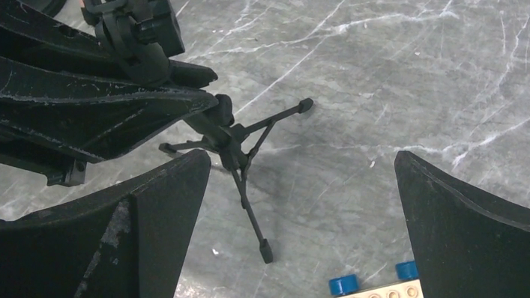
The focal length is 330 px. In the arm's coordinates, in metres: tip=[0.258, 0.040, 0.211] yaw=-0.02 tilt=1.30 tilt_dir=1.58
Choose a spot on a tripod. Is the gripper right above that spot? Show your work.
Tripod: at (226, 135)
Going straight down, the gripper lands at: (329, 216)
Offset right in the picture ≈ -0.074 m
Offset up in the picture ≈ 0.050 m
Picture right, in the arm's axes = (cos(yaw), sin(yaw)) = (cos(-0.02), sin(-0.02)) = (1.000, -0.020)
Picture up, in the arm's axes = (-sin(yaw), cos(yaw)) = (0.020, 1.000)
Move = offset right × picture right + offset up × picture up = -0.074 × (1.000, -0.020) + 0.050 × (0.020, 1.000) = (-0.073, 0.051) m
Target = tip + move = (0.258, 0.040) + (-0.073, 0.051) = (0.185, 0.091) m
Distance to move = √((-0.073)² + 0.051²) = 0.089 m
Lined up (within 0.02 m)? 0.089 ≥ 0.02, so no
